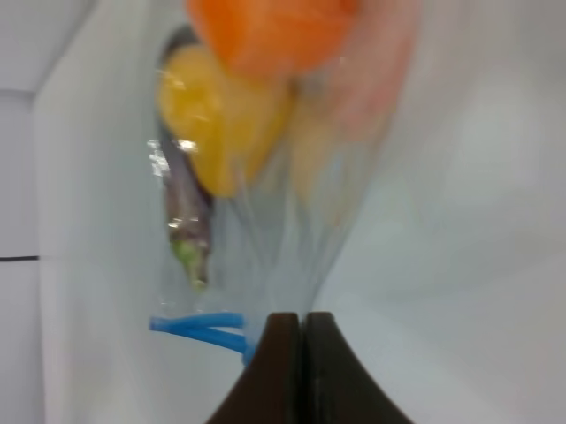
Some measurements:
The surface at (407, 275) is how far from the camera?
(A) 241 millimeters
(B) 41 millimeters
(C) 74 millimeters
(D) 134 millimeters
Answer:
(A)
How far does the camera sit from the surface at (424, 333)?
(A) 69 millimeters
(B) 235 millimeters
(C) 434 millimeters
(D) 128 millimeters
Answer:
(B)
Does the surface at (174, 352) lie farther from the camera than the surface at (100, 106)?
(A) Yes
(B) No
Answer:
(B)
